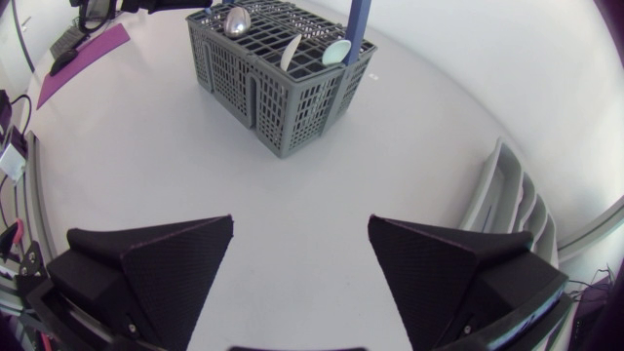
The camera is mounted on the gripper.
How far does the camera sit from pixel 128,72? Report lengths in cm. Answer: 31.8 centimetres
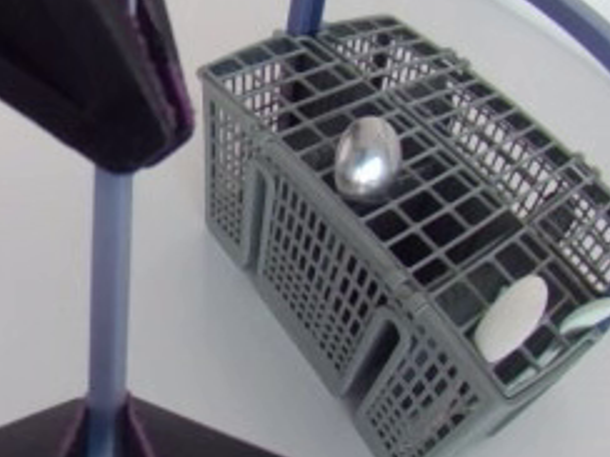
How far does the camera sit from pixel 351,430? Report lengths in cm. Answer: 29.6 centimetres
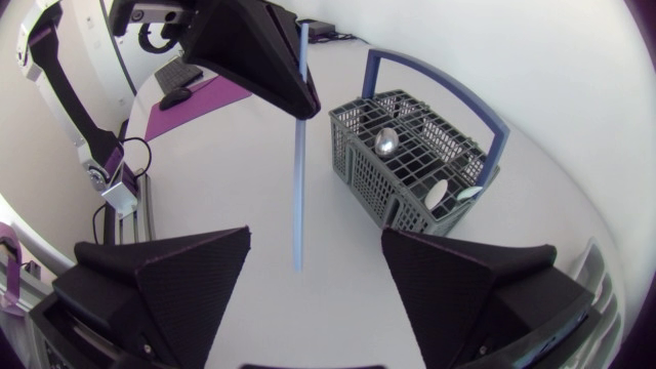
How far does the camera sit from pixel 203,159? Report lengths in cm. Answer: 45.9 centimetres
